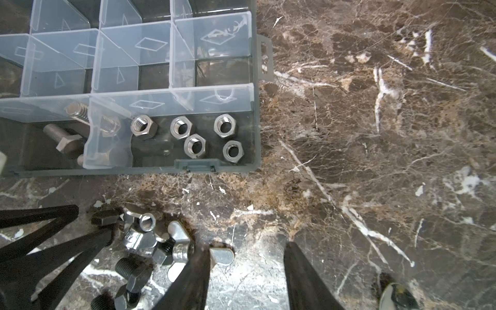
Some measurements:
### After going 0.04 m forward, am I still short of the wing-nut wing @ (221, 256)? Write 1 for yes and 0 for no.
1

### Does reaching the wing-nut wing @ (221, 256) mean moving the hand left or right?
left

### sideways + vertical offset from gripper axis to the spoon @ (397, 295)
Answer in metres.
right 0.13 m, then down 0.08 m

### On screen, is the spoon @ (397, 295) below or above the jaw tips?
below

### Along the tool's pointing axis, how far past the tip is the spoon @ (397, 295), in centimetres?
~2 cm

